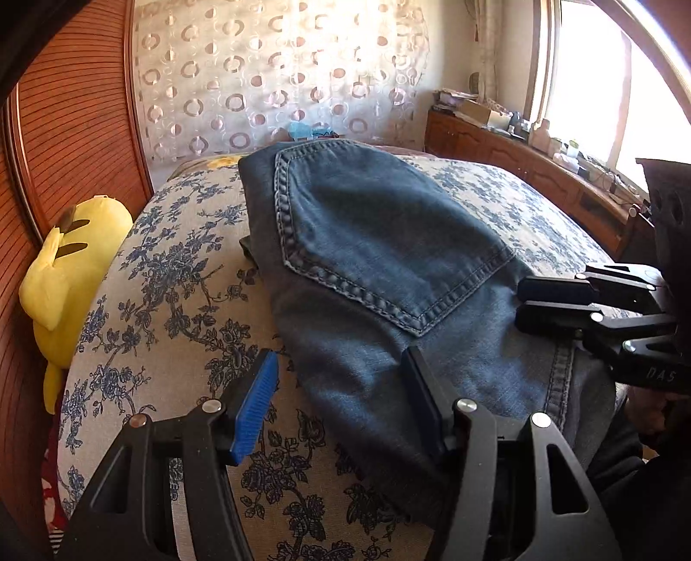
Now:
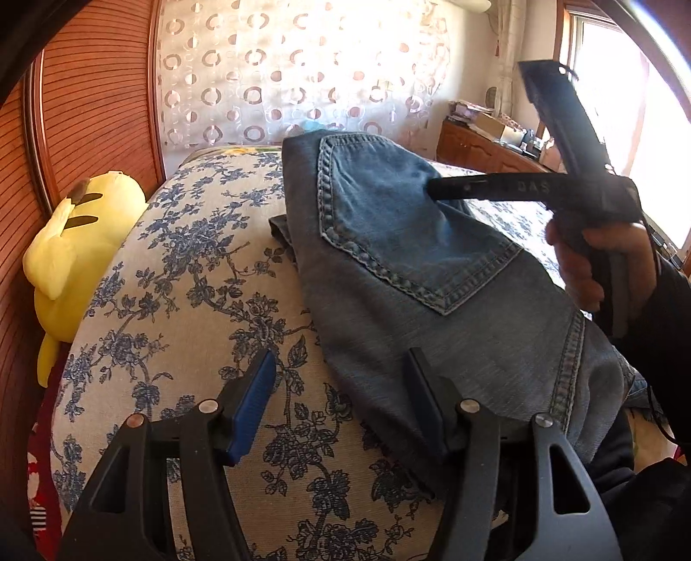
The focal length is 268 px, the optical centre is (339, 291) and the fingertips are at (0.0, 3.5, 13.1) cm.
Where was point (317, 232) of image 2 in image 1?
[281, 259]
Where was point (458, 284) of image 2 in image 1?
[436, 300]
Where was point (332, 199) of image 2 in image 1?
[292, 221]
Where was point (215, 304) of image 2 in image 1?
[191, 334]
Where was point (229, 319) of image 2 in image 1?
[204, 348]
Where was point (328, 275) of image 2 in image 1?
[296, 301]
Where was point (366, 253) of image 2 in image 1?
[333, 275]
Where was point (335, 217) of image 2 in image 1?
[297, 240]
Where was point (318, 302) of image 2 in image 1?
[289, 326]
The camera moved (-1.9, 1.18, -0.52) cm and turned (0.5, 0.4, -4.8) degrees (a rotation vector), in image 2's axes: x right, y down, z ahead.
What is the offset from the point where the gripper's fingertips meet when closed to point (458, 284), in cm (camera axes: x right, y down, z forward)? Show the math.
In image 1: (436, 300)
Lens distortion: too large to triangulate
Depth by eye ≈ 12.3 cm
Right of the camera ≈ 5.9 cm
Down from the camera ≈ -0.4 cm
Offset = (right, down, depth) - fingertips = (5.9, -0.4, 12.3) - (0.0, 3.5, 13.1) = (5.9, -3.9, -0.8) cm
Is that point where the fingertips would close? no
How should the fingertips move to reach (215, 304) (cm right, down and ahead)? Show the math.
In image 1: (191, 334)
Lens distortion: too large to triangulate
Depth by eye ≈ 14.9 cm
Right of the camera ≈ -7.5 cm
Down from the camera ≈ 0.8 cm
Offset = (right, down, depth) - fingertips = (-7.5, 0.8, 14.9) - (0.0, 3.5, 13.1) = (-7.5, -2.7, 1.8) cm
Is that point where the fingertips would close? no
